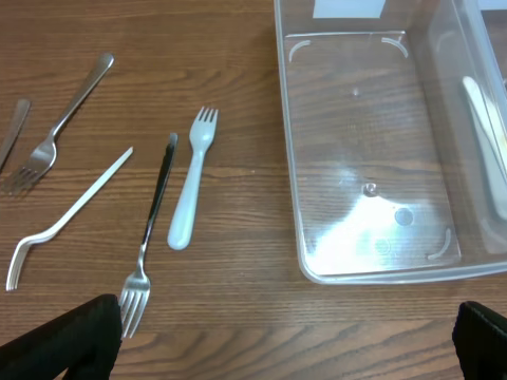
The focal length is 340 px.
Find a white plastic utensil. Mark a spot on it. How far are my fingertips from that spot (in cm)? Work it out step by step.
Where the fingertips would meet: pixel (285, 312), depth ≈ 9.5 cm
White plastic utensil: pixel (202, 131), depth ≈ 36.3 cm
Forward = object depth − fingertip depth = 36.3 − 9.5 = 26.8 cm
Right of the fingertips ≈ -9.1 cm
Down from the fingertips ≈ -9.7 cm
Distance = √(forward² + right² + down²) = √(26.8² + (-9.1)² + (-9.7)²) = 29.9 cm
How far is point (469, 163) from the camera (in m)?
0.358
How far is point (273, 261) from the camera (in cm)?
33.0
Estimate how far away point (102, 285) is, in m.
0.315
